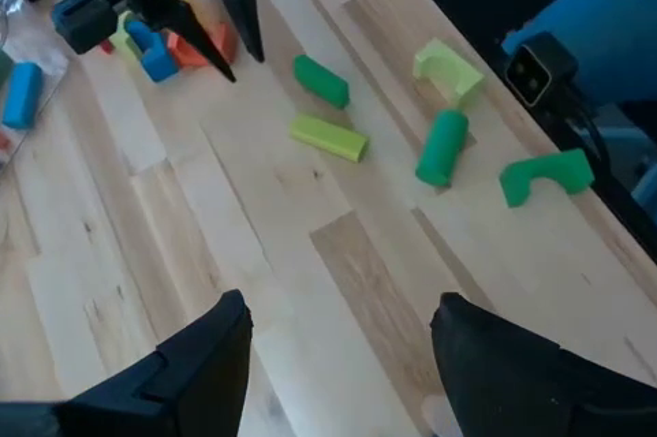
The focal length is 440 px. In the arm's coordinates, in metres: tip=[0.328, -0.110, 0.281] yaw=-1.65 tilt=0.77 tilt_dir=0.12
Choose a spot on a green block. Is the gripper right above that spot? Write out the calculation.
Green block: pixel (327, 85)
Where the gripper would land: (378, 392)
Offset right in the picture ≈ -0.025 m
Offset up in the picture ≈ 0.268 m
Picture right, in the arm's axes = (cos(yaw), sin(yaw)) = (cos(-1.65), sin(-1.65)) = (-0.079, -0.997)
Picture up, in the arm's axes = (-sin(yaw), cos(yaw)) = (0.997, -0.079)
Move = offset right × picture right + offset up × picture up = -0.025 × (-0.079, -0.997) + 0.268 × (0.997, -0.079) = (0.269, 0.004) m
Target = tip + move = (0.328, -0.110) + (0.269, 0.004) = (0.597, -0.106) m
Distance to move = √(0.269² + 0.004²) = 0.269 m
Lined up (within 0.02 m)? 0.269 ≥ 0.02, so no
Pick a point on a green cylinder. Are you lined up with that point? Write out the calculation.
Green cylinder: pixel (445, 144)
Where the gripper would land: (378, 392)
Offset right in the picture ≈ 0.074 m
Offset up in the picture ≈ 0.196 m
Picture right, in the arm's axes = (cos(yaw), sin(yaw)) = (cos(-1.65), sin(-1.65)) = (-0.079, -0.997)
Picture up, in the arm's axes = (-sin(yaw), cos(yaw)) = (0.997, -0.079)
Move = offset right × picture right + offset up × picture up = 0.074 × (-0.079, -0.997) + 0.196 × (0.997, -0.079) = (0.190, -0.089) m
Target = tip + move = (0.328, -0.110) + (0.190, -0.089) = (0.518, -0.199) m
Distance to move = √(0.190² + (-0.089)²) = 0.210 m
Lined up (within 0.02 m)? 0.210 ≥ 0.02, so no
